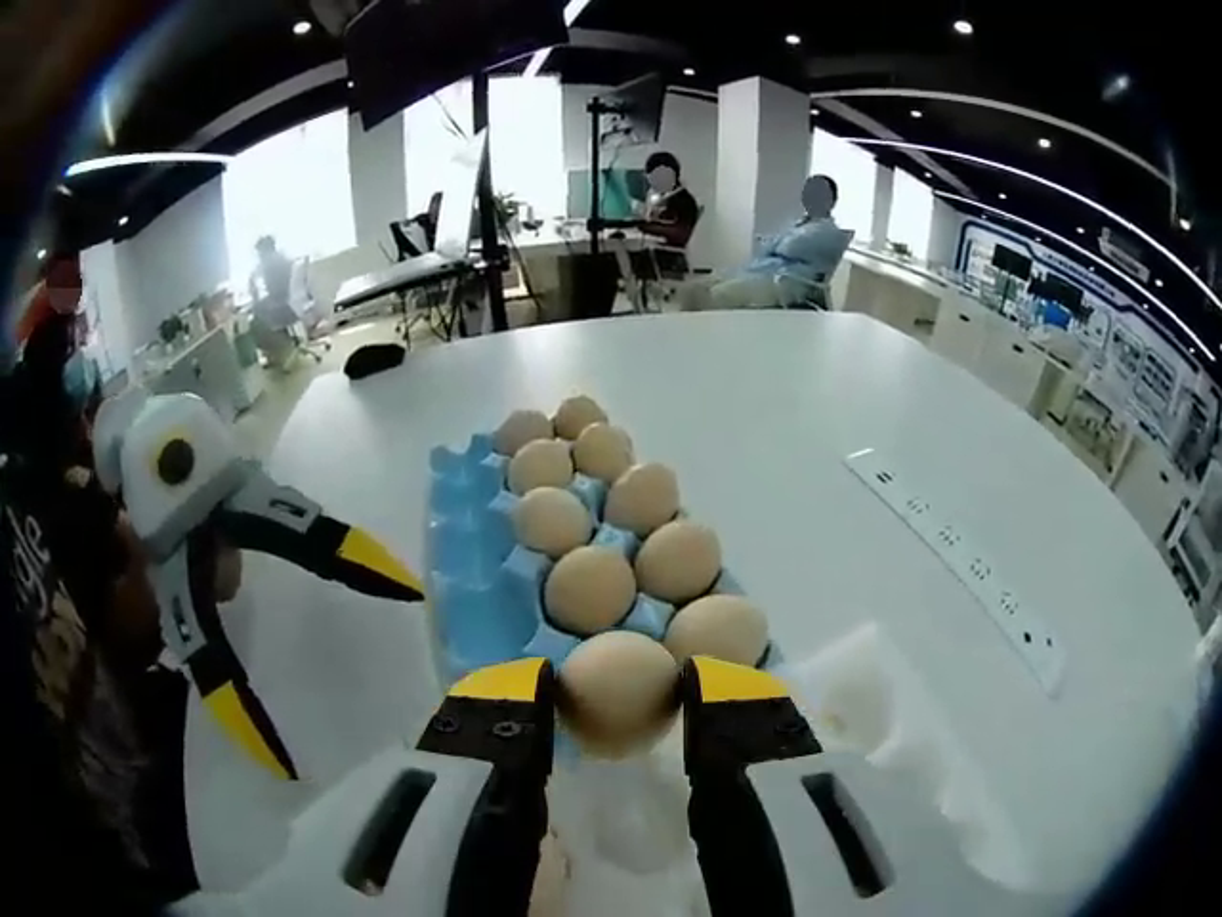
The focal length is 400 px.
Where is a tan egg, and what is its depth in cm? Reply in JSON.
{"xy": [642, 497], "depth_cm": 22.1}
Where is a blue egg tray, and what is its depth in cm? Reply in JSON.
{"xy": [485, 581], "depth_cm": 20.1}
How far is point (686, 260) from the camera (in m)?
2.32
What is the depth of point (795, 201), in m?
3.29
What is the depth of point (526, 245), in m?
1.85
